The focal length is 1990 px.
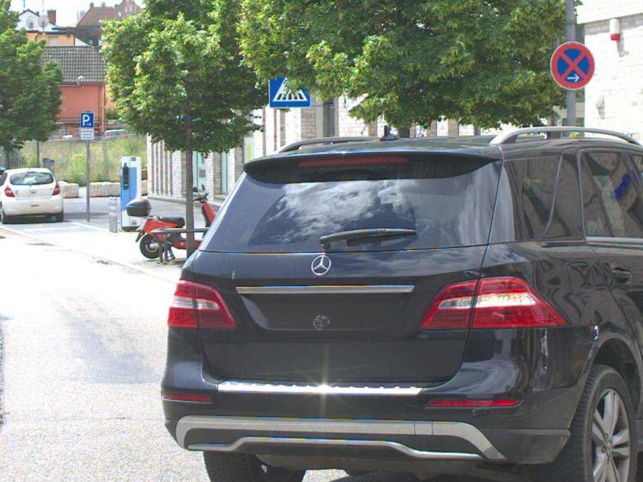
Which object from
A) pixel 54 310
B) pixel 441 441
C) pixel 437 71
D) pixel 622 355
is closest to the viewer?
pixel 441 441

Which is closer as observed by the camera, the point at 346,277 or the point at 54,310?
the point at 346,277

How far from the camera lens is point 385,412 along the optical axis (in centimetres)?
798

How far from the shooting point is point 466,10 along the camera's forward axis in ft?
57.0

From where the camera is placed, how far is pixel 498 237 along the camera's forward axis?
8.08 metres

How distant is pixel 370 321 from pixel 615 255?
141cm

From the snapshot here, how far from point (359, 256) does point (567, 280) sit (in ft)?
2.83

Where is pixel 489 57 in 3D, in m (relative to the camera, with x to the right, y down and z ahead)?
(1.50, -1.62, 17.74)

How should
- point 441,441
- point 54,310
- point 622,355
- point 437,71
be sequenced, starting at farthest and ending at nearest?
1. point 54,310
2. point 437,71
3. point 622,355
4. point 441,441

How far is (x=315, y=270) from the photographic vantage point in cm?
790

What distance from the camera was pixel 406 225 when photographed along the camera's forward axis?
8840 millimetres

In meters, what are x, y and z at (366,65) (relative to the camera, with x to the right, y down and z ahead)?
(0.45, -1.72, 19.74)

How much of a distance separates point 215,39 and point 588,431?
2506 centimetres

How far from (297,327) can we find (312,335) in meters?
0.07

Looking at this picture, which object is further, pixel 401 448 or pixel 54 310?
pixel 54 310

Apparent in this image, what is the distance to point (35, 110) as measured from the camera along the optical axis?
2308 inches

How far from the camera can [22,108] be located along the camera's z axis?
5993 centimetres

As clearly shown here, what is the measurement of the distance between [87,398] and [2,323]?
7050 mm

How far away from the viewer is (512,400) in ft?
25.7

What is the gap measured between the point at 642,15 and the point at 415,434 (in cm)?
2208

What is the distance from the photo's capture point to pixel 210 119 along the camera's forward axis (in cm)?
3443

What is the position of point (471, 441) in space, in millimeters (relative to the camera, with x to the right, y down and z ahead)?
(588, 784, 7869)

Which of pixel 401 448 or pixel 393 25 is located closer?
pixel 401 448
